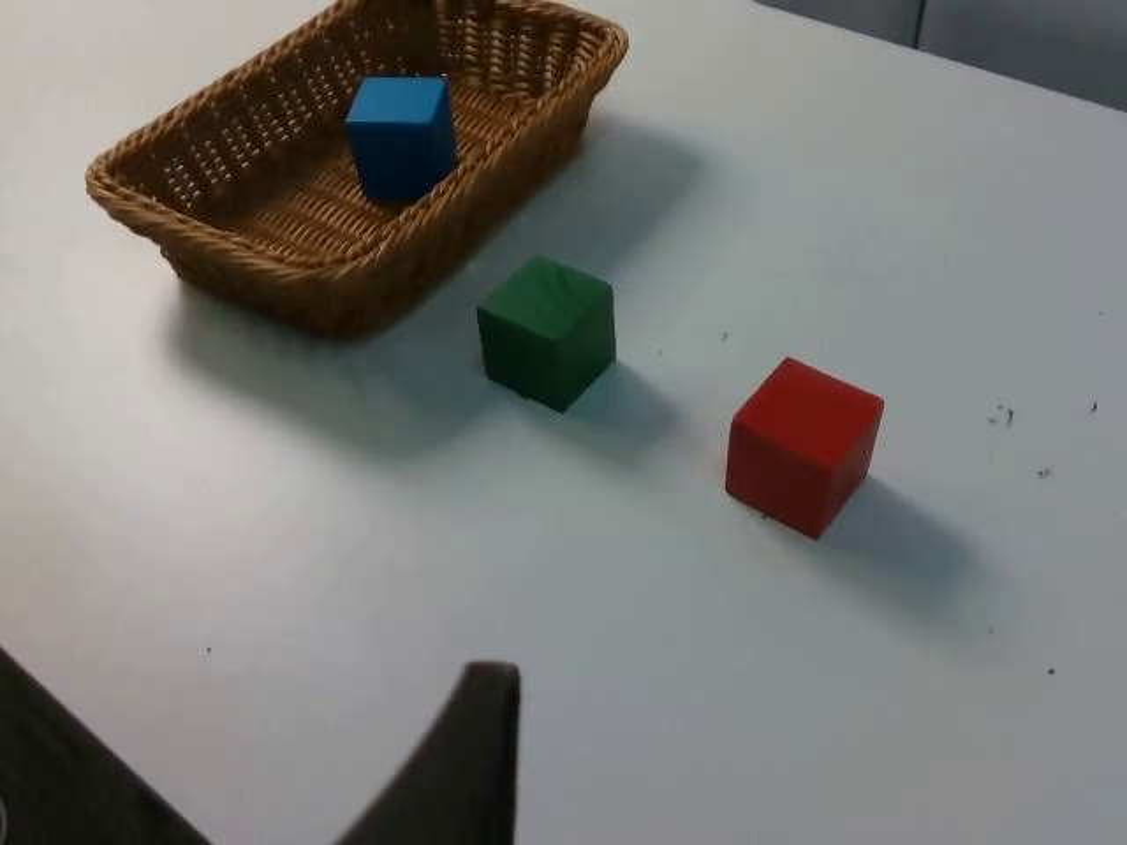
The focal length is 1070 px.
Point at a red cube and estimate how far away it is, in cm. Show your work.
Pixel: (803, 432)
Edges: (766, 514), (833, 379)
Span in pixels = √((833 - 766)² + (514 - 379)²) = 151 px
Actual span ≈ 6.8 cm
Depth = focal length · actual span / span in pixels = 1070 · 6.8 / 151 = 48.2 cm
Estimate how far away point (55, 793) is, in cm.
116.4
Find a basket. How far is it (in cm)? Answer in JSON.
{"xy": [240, 183], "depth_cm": 66.7}
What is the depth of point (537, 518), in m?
0.504
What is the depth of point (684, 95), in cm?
74.5
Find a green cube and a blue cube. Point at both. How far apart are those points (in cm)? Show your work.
Green cube: pixel (546, 324), depth ≈ 51.6 cm
Blue cube: pixel (400, 122), depth ≈ 61.7 cm
Difference in the image plane ≈ 15.3 cm
Depth difference = 61.7 - 51.6 = 10.1 cm
Total distance = √(difference in the image plane² + depth difference²) = √(15.3² + 10.1²) = 18.3 cm
